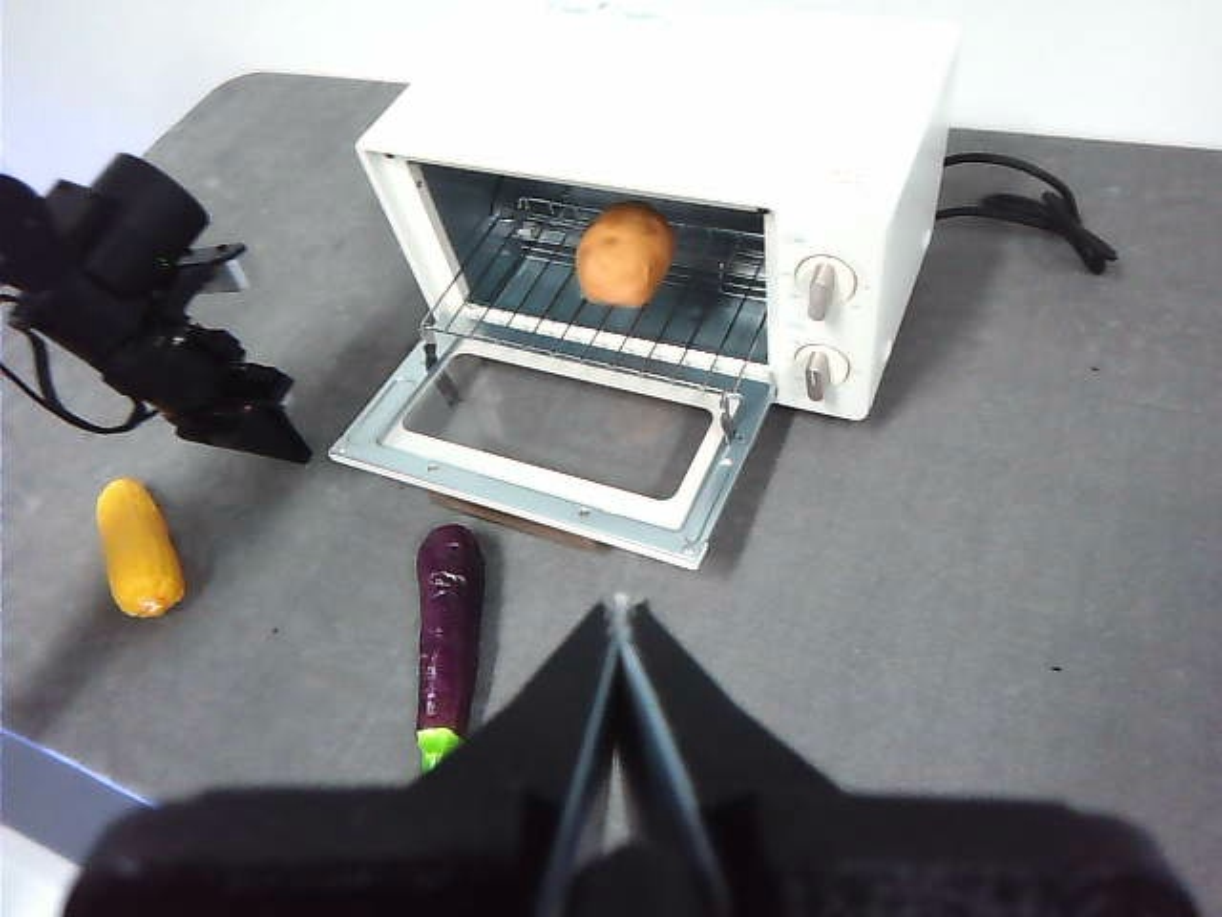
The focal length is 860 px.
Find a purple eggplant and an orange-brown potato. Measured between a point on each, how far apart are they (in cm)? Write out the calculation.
Purple eggplant: pixel (447, 562), depth ~ 57.5 cm
Orange-brown potato: pixel (625, 249), depth ~ 57.9 cm
Difference in the image plane ~ 24.2 cm
Depth difference = 57.9 - 57.5 = 0.4 cm
Straight-line distance = sqrt(difference in the image plane**2 + depth difference**2) = sqrt(24.2**2 + 0.4**2) = 24.2 cm
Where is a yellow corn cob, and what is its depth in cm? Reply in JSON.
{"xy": [142, 562], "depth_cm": 61.0}
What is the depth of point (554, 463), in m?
0.661
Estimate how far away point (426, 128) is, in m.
0.582
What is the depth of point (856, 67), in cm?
55.9
